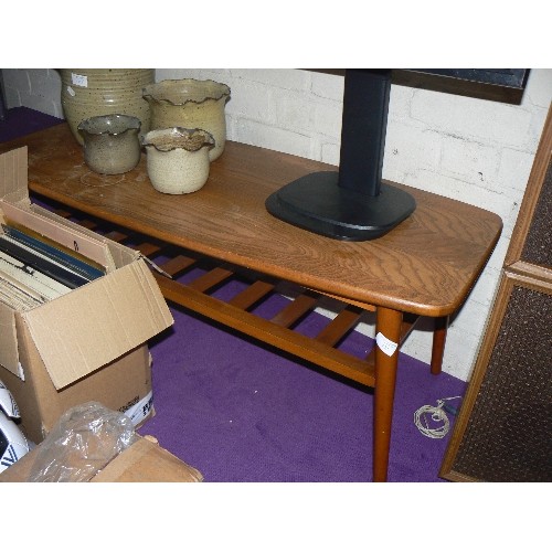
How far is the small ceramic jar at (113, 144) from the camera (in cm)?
136.7
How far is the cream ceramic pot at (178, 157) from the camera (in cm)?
127.1
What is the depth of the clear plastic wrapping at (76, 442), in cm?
105.5
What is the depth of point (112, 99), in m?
1.47
